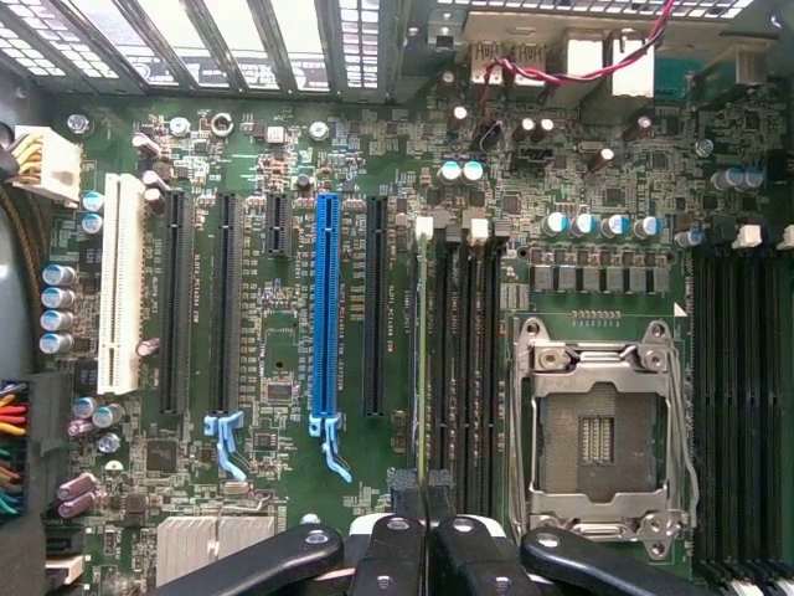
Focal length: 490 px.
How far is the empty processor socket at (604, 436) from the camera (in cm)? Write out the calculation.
True size ≈ 6.9 cm
Edge pixels: (515, 446), (673, 430)
Size in the image = √((673 - 515)² + (446 - 430)²) = 159 px
Distance = focal length × true size / size in the image = 490 × 6.9 / 159 = 21.3 cm
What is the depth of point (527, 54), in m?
0.20
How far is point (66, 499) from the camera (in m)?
0.19
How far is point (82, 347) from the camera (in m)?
0.20
